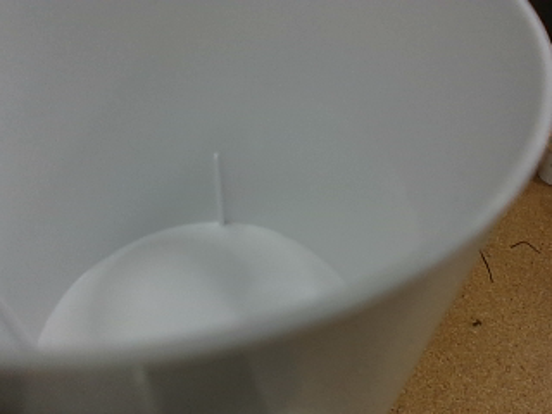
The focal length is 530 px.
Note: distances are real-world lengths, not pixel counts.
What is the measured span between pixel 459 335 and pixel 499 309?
1.90 inches

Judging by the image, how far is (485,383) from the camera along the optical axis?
1.257 ft

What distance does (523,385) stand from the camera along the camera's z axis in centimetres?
38.4

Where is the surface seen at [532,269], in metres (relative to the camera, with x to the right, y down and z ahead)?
(0.220, 0.056, 0.474)

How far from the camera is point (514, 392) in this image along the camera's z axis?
1.244 ft

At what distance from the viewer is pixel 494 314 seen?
1.418 ft

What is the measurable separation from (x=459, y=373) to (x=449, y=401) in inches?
1.03

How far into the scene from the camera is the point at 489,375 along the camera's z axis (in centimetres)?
38.9

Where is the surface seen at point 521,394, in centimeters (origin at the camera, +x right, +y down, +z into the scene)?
(16.8, 13.3, 37.8)

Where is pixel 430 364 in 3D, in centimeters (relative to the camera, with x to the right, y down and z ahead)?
(10.8, 11.7, 39.4)

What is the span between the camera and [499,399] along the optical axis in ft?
1.228

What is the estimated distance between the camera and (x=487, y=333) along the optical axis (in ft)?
1.371

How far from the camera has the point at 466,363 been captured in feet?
1.300

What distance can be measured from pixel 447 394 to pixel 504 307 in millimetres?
104

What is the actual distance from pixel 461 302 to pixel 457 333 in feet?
0.108

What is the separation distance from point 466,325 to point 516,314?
0.151ft

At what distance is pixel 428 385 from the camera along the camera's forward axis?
380mm
